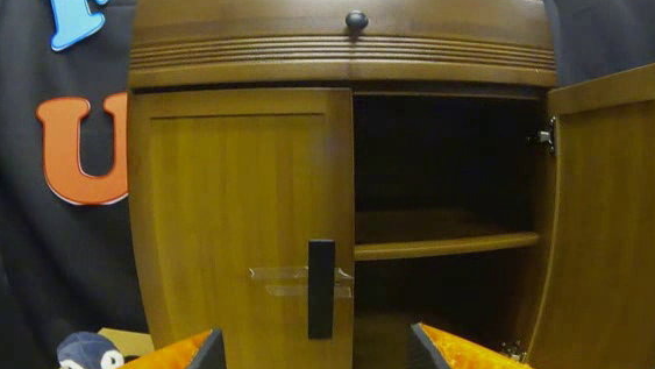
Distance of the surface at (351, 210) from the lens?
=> 43.5 centimetres
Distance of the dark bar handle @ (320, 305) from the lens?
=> 44.0 centimetres
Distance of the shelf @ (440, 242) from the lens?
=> 46.4 centimetres
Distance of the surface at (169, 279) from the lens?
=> 43.0 centimetres
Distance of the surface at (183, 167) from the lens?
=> 40.9 centimetres
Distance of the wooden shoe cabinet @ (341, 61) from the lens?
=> 40.4 centimetres
